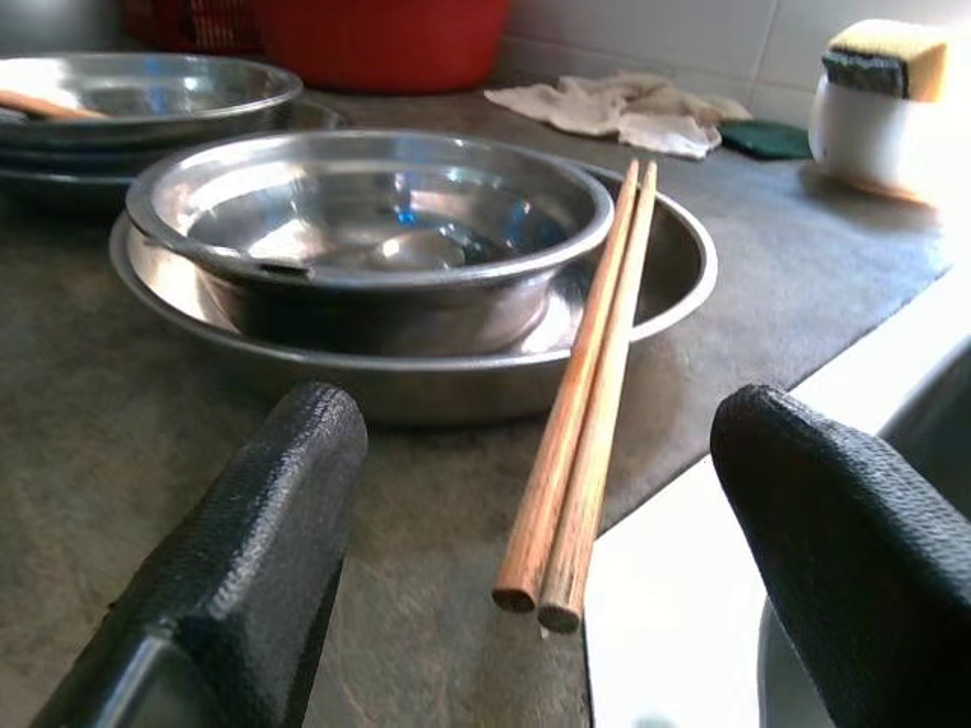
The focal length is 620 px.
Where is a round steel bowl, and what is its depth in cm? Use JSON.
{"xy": [402, 243], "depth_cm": 23.5}
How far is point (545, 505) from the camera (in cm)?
9.3
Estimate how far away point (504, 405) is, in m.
0.158
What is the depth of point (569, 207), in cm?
21.0
